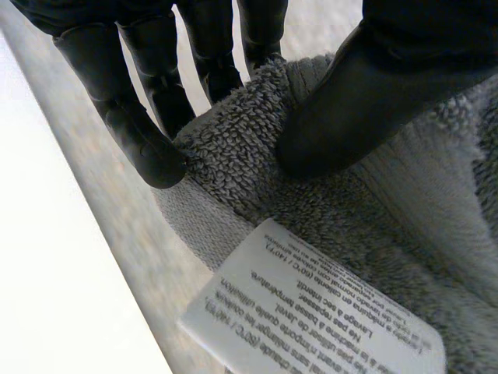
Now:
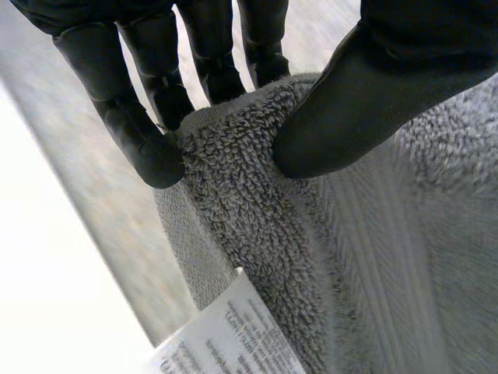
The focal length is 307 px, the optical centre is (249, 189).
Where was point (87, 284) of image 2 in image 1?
[68, 223]
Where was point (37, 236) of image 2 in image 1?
[19, 169]
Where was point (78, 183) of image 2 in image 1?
[64, 120]
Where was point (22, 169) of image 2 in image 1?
[5, 98]
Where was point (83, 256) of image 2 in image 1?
[66, 195]
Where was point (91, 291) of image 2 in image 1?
[72, 229]
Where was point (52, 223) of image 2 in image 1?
[35, 158]
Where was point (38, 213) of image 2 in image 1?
[21, 146]
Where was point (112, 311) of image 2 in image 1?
[92, 251]
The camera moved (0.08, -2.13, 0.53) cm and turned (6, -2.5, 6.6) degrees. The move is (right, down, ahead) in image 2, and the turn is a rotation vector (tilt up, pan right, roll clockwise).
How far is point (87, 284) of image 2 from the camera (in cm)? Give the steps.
Same point in image 1: (68, 223)
Lens distortion: small
Without the rotation = (68, 223) rotated by (-6, 2.5, -6.6) degrees = (89, 275)
Shift in y = 275 - 284 = -9 px, too small to triangulate
Depth ≈ 68.6 cm
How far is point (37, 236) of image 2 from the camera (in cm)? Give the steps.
Same point in image 1: (19, 169)
Lens distortion: small
Without the rotation = (19, 169) rotated by (-6, 2.5, -6.6) degrees = (40, 226)
Shift in y = 226 - 236 = -10 px
Pixels from centre = 226 - 189 = 37 px
Depth = (focal length × move down - pixels from centre × move ahead) / shift = (307 × (-2.13) - 37 × 0.53) / (-10) = (-653.91 - 19.61) / (-10) = -673.52 / (-10) = 67.4 cm
